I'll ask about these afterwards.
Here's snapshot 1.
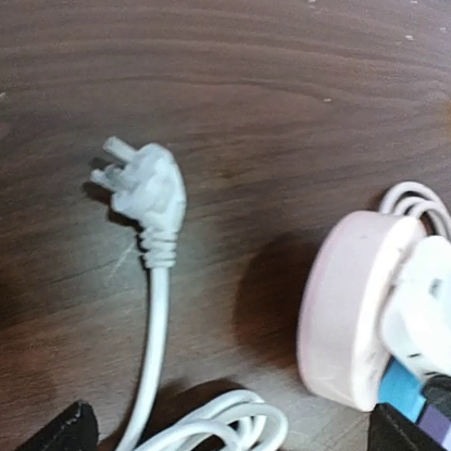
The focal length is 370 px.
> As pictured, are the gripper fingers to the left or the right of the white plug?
right
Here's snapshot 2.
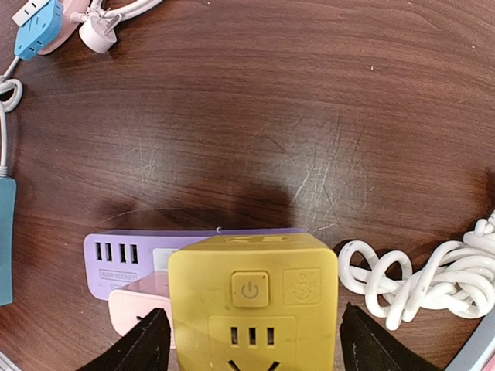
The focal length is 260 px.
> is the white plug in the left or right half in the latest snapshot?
left
